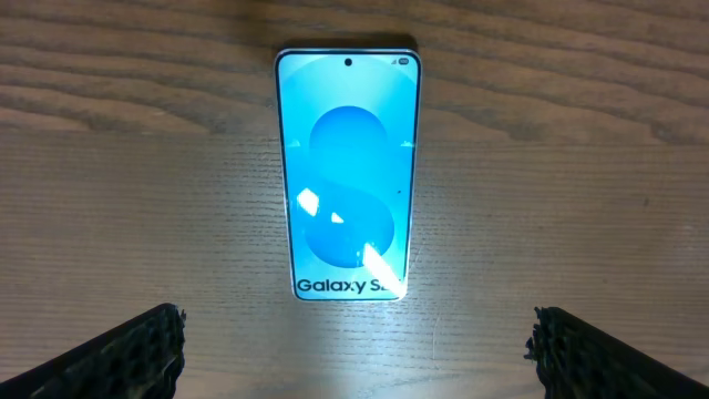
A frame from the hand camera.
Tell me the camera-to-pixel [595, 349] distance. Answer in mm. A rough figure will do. 72
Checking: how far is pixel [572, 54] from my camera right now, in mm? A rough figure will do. 178
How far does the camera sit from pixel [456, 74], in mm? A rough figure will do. 180
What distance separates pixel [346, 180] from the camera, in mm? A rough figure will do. 191
